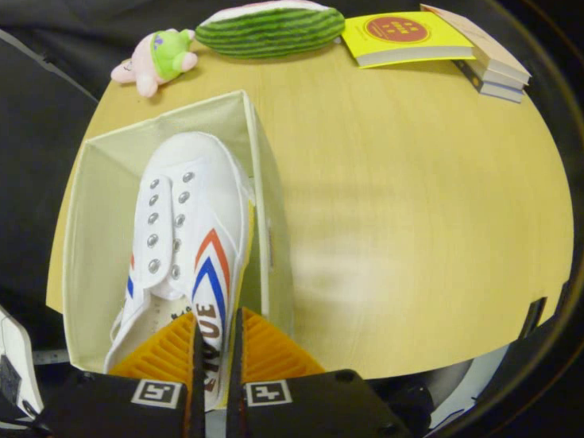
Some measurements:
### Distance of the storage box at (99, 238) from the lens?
~219 mm.

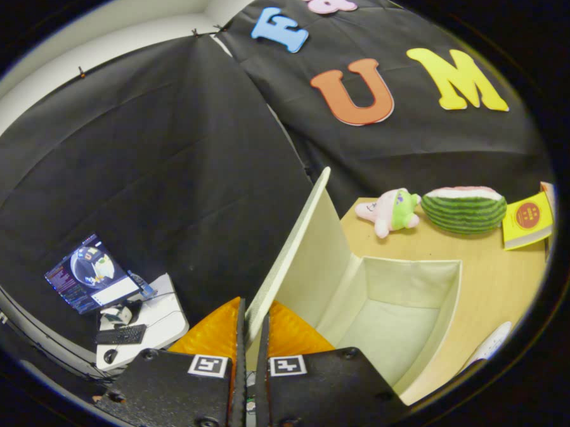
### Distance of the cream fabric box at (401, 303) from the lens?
~358 mm.

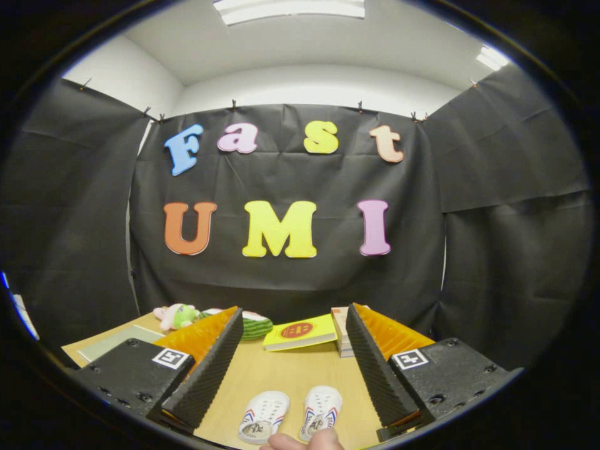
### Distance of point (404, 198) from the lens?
~901 mm.

